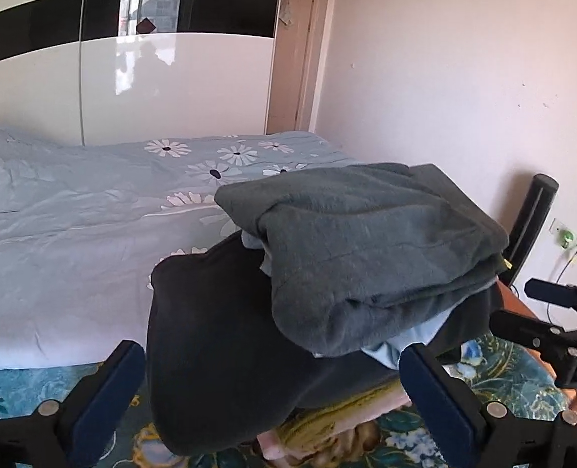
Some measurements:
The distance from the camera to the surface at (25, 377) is 31 cm.
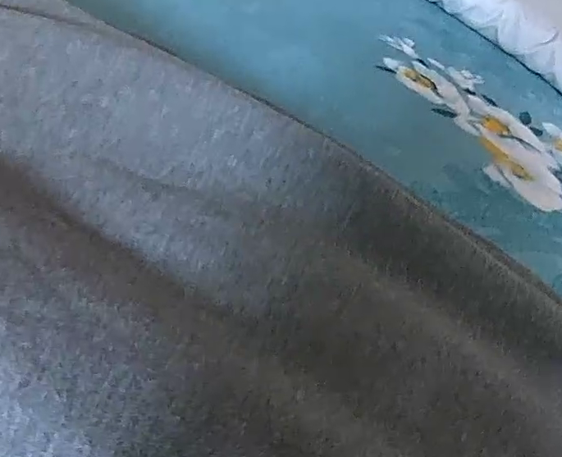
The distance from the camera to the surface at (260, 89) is 28 cm.
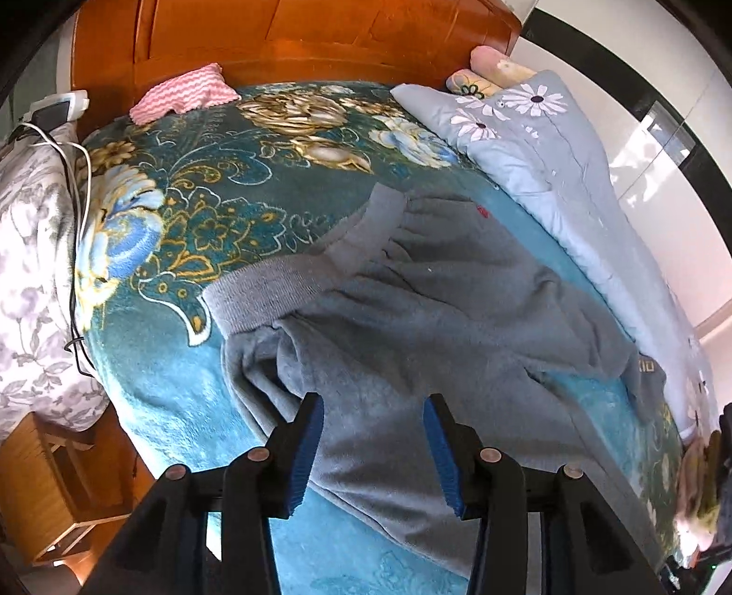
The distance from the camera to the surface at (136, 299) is 18 cm.
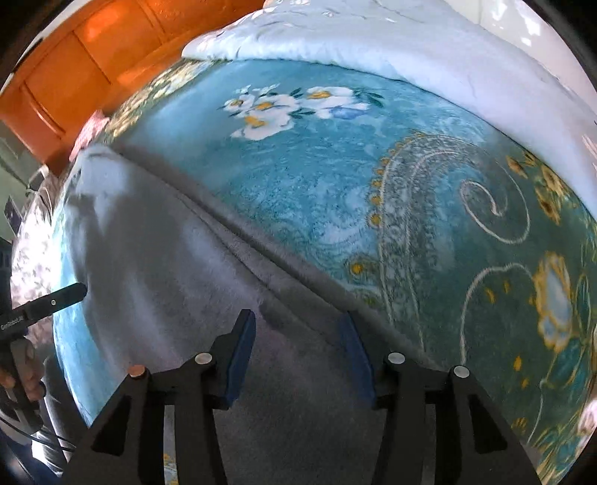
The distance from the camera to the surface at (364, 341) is 8 cm.
